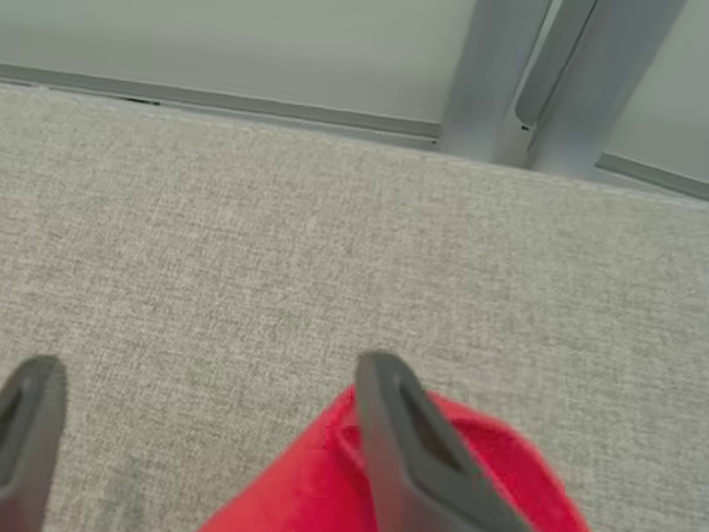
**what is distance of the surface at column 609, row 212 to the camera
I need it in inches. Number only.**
8.8

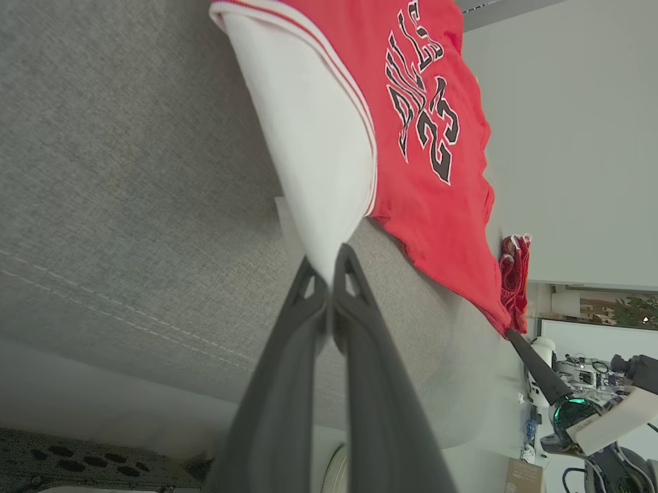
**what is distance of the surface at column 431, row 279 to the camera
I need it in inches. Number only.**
13.9

